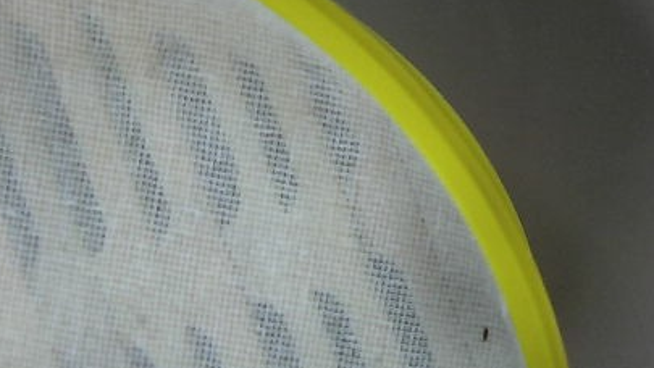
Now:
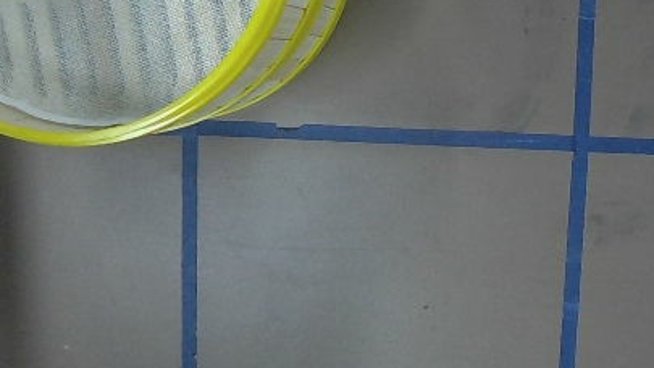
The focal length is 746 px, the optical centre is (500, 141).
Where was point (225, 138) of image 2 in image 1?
out of view
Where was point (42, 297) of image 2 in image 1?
out of view
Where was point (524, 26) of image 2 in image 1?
out of view
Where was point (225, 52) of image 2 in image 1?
out of view
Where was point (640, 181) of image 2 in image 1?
out of view
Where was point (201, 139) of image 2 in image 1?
out of view
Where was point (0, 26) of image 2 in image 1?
out of view
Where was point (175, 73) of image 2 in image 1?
out of view
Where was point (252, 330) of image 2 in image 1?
out of view
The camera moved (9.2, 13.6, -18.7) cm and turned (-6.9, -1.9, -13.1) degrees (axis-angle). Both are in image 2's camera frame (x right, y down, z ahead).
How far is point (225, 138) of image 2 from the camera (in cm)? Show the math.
Match in image 1: out of view, so can't triangulate
Depth: about 46.6 cm
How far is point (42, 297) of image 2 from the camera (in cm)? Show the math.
Match in image 1: out of view, so can't triangulate
Depth: about 48.0 cm
